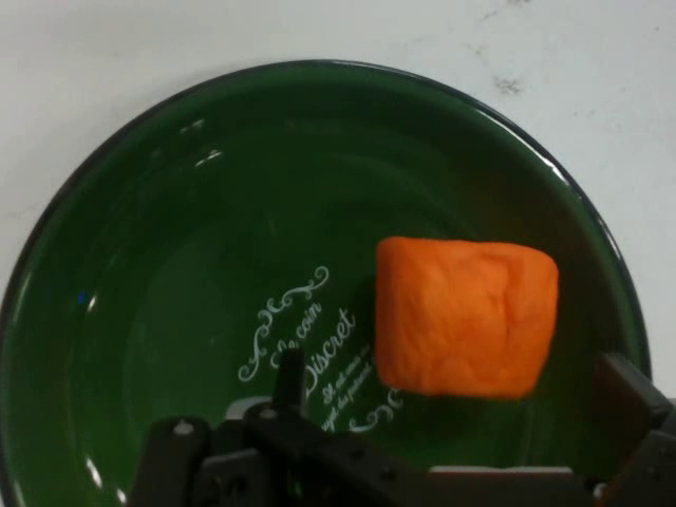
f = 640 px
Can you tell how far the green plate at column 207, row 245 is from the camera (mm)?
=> 256 mm
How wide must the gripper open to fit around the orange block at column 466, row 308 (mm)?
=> 57 mm
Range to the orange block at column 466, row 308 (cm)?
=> 19.7 cm
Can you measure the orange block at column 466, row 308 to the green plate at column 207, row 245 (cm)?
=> 11.1 cm
